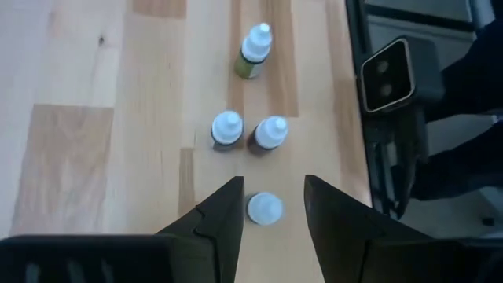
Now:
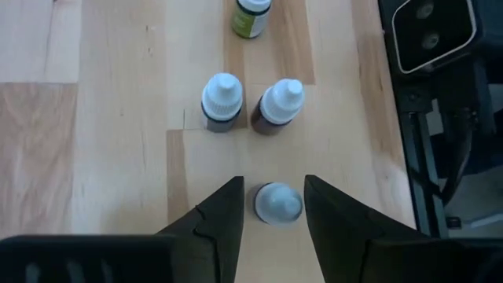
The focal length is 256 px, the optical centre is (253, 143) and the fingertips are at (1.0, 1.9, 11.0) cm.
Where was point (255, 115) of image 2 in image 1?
[250, 140]
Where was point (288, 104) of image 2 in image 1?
[275, 135]
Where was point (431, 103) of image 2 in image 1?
[390, 135]
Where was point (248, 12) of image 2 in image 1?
[249, 61]
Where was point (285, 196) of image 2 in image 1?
[273, 203]
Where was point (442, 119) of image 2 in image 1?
[397, 149]
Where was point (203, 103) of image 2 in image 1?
[213, 131]
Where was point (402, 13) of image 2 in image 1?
[367, 66]
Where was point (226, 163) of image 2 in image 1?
[226, 176]
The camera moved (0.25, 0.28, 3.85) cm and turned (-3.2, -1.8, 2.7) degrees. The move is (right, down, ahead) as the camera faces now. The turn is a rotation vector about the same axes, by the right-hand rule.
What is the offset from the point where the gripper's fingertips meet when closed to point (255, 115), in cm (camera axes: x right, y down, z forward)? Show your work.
In image 1: (250, 140)
Lens distortion: small
With the camera's turn undone = (250, 140) rotated by (3.2, 1.8, -2.7) degrees = (258, 126)
Disparity in y = 126 − 115 = 11 px
Pixels from centre = 126 − 143 = -17 px
Depth = (focal length × move down − pixels from centre × move ahead) / disparity = (256 × 0.28 − (-17) × 3.85) / 11 = (71.68 − (-65.45)) / 11 = 137.13 / 11 = 12.5 cm
Right of the camera = (x − centre x) × depth / focal length = (255 − 253) × 12.5 / 256 = 0.1 cm
Down from the camera = (y − centre y) × depth / focal length = (115 − 143) × 12.5 / 256 = -1.4 cm
From the fingertips = (right, down, depth) − fingertips = (0.1, -1.4, 12.5) − (1.0, 1.9, 11.0) = (-0.9, -3.3, 1.5) cm
Would closing now pinch that exact spot? no
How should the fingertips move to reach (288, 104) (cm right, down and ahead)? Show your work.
In image 1: (275, 135)
Lens distortion: small
With the camera's turn undone = (275, 135) rotated by (3.2, 1.8, -2.7) degrees = (282, 119)
Disparity in y = 119 − 104 = 15 px
Pixels from centre = 119 − 143 = -24 px
Depth = (focal length × move down − pixels from centre × move ahead) / disparity = (256 × 0.28 − (-24) × 3.85) / 15 = (71.68 − (-92.4)) / 15 = 164.08 / 15 = 10.9 cm
Right of the camera = (x − centre x) × depth / focal length = (288 − 253) × 10.9 / 256 = 1.5 cm
Down from the camera = (y − centre y) × depth / focal length = (104 − 143) × 10.9 / 256 = -1.7 cm
From the fingertips = (right, down, depth) − fingertips = (1.5, -1.7, 10.9) − (1.0, 1.9, 11.0) = (0.5, -3.6, -0.1) cm
Would closing now pinch that exact spot? no
